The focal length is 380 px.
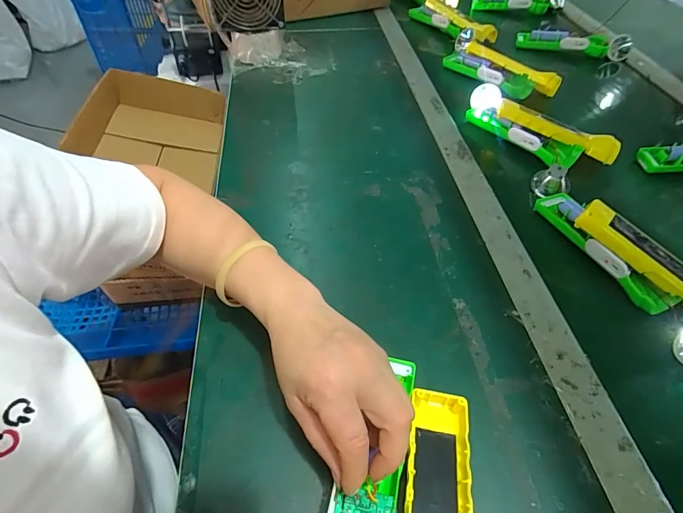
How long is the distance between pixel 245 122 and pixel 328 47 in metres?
0.288

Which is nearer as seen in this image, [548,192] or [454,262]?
[454,262]

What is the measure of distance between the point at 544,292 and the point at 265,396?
0.927ft

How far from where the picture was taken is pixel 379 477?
0.228 metres

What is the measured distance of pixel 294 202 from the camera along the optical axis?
1.509 feet

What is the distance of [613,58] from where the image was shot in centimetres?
73.5

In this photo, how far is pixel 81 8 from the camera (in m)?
1.564

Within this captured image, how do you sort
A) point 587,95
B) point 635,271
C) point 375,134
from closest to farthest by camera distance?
1. point 635,271
2. point 375,134
3. point 587,95

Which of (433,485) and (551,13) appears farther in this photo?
(551,13)

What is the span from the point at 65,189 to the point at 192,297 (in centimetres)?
36.0

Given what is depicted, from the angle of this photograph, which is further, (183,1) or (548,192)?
(183,1)

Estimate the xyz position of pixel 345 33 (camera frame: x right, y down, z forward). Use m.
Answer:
(0.009, -0.455, 0.782)

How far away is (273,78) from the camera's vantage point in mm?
657

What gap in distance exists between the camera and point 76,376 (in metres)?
0.226

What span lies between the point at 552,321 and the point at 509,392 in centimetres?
8.8

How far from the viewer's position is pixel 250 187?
1.561 ft

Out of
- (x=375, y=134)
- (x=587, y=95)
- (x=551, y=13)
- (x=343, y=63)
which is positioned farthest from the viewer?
(x=551, y=13)

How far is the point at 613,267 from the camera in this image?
14.99 inches

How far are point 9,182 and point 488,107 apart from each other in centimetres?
59.0

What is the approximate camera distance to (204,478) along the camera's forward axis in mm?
277

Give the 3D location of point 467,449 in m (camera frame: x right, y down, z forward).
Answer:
(0.090, 0.138, 0.274)

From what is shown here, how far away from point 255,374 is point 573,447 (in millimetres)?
254

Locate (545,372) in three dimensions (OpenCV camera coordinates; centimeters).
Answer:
(17.4, 9.9, 32.8)
